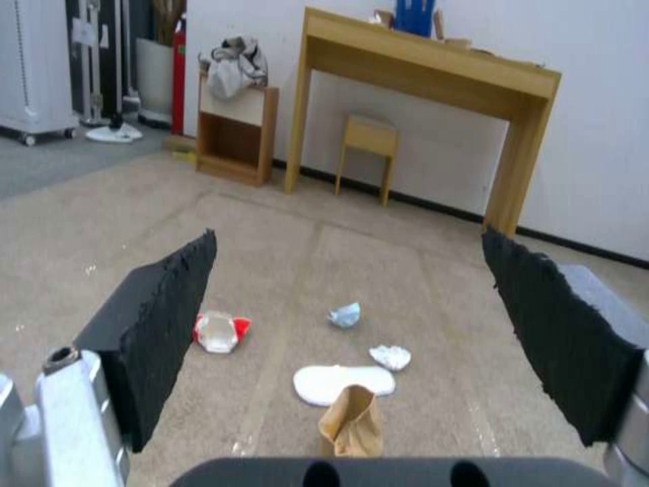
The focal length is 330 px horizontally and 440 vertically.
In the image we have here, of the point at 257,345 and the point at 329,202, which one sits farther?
the point at 329,202

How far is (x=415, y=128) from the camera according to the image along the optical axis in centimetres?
233.2

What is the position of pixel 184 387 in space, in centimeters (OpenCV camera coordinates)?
(-31.9, 24.7, 74.7)

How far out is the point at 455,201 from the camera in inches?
94.65

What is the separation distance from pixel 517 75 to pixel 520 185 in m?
0.460

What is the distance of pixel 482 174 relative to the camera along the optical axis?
92.34 inches

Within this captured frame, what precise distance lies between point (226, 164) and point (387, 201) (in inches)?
43.67

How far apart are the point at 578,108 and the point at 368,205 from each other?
1.472m

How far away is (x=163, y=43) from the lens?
108.35 inches

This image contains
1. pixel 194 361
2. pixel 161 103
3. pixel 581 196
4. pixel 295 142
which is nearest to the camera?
pixel 194 361

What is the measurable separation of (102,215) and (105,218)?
30 millimetres

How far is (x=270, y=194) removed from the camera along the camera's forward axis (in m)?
1.956

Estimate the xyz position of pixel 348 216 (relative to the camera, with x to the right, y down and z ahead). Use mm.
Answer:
(137, -117, 1924)

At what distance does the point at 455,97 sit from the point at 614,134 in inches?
42.35

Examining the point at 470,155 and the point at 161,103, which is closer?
the point at 470,155

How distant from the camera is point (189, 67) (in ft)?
7.966

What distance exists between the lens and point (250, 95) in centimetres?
187.5

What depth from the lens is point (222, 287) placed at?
109.8cm

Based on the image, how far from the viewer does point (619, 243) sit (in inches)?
91.03

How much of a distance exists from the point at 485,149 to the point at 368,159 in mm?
819

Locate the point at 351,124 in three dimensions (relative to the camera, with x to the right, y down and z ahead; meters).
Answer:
(0.172, -0.571, 2.108)

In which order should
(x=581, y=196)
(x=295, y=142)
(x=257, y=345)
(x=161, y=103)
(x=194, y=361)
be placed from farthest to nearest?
(x=161, y=103) → (x=581, y=196) → (x=295, y=142) → (x=257, y=345) → (x=194, y=361)

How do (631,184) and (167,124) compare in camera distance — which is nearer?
(631,184)
